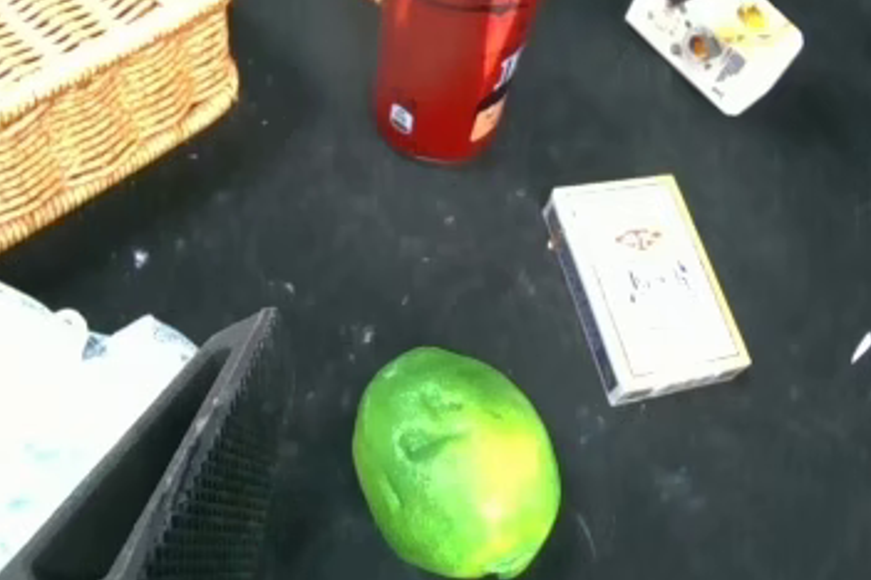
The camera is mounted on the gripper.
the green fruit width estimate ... 65 millimetres
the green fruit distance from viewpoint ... 246 millimetres
